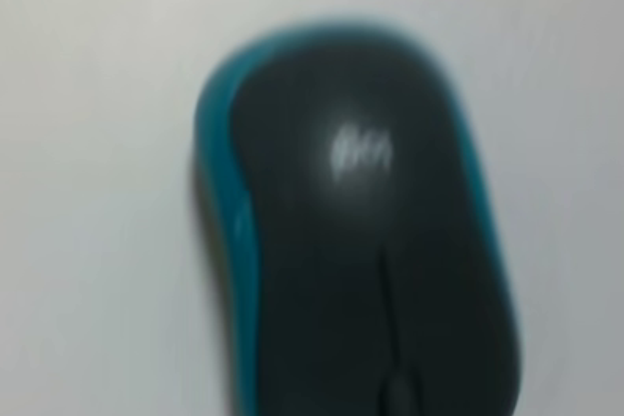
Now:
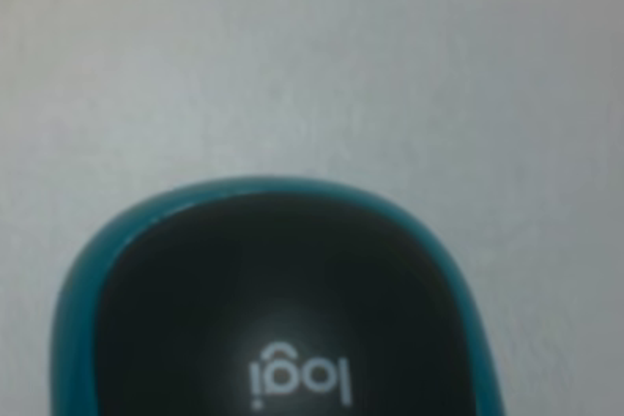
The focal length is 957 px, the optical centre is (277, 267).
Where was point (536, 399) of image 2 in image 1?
[513, 200]
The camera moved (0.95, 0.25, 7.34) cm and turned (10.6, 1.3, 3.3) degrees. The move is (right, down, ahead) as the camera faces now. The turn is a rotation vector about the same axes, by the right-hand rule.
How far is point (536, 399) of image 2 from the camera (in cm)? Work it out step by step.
Same point in image 1: (513, 200)
Lens distortion: small
Without the rotation = (513, 200) rotated by (-10.6, -1.3, -3.3) degrees = (492, 365)
Parallax in x = 492 - 536 = -44 px
Pixels from centre = 492 - 277 = 215 px
Depth = (focal length * move right - pixels from centre * move ahead) / parallax = (957 * 0.95 - 215 * 7.34) / (-44) = (909.15 - 1578.1) / (-44) = -668.95 / (-44) = 15.2 cm
